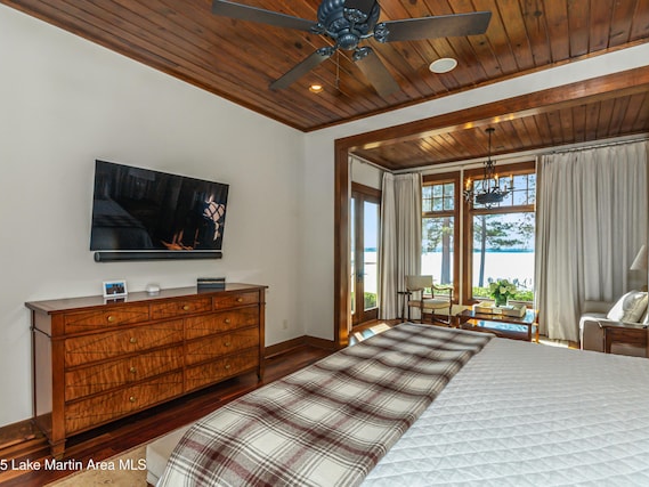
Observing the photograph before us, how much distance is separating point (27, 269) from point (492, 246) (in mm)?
5684

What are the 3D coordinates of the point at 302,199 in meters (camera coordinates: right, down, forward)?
(-0.29, -0.59, 4.54)

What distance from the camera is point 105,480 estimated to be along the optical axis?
6.12ft

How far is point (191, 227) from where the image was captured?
3.16 meters

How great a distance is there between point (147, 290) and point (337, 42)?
232cm

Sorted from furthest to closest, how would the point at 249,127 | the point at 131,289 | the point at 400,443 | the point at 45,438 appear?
1. the point at 249,127
2. the point at 131,289
3. the point at 45,438
4. the point at 400,443

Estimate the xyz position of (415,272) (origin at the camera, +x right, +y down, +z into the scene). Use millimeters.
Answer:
(1619, 505, 5974)

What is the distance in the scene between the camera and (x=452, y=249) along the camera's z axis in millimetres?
5830

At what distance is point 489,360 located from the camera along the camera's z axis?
5.95 ft

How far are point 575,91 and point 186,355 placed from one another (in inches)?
149

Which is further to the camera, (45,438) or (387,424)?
(45,438)

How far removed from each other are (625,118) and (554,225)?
1504 mm

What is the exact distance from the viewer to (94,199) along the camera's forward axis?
8.23 feet

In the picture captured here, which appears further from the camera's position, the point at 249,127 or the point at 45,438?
the point at 249,127

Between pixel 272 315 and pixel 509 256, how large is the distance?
3831 millimetres

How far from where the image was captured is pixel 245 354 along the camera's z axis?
3.13 meters

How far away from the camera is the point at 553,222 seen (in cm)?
472

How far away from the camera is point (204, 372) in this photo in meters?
2.79

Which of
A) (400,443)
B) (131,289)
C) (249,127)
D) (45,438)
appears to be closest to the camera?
(400,443)

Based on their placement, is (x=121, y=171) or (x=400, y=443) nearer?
(x=400, y=443)

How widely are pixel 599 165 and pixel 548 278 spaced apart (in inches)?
64.7

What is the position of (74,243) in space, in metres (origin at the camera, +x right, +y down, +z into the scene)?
(-1.82, 0.00, 2.51)

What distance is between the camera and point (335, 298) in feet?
13.8
